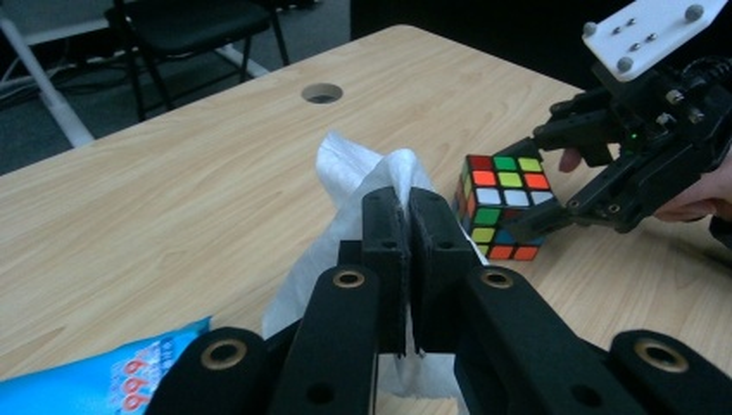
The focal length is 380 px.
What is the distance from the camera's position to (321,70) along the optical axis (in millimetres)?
495

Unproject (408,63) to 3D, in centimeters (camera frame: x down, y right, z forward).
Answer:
(-19.9, 5.8, 51.4)

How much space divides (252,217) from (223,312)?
0.09 metres

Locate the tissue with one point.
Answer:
(366, 185)

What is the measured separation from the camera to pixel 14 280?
0.26 meters

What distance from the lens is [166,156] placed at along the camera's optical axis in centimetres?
36.3

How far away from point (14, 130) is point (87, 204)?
1.56 metres

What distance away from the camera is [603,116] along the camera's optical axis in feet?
0.81

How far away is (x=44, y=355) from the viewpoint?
0.23m

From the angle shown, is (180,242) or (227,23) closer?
(180,242)

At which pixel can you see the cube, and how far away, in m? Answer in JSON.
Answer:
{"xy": [501, 206], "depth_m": 0.246}

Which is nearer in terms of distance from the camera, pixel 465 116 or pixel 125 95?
pixel 465 116

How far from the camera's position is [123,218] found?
1.002ft

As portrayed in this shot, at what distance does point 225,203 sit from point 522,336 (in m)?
0.30

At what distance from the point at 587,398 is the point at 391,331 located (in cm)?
4.0

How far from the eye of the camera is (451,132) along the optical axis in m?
0.40

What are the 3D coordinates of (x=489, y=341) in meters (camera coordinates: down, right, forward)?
(0.022, 0.020, 0.060)

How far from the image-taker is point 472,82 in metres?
0.48

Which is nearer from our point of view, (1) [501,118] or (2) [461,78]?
(1) [501,118]
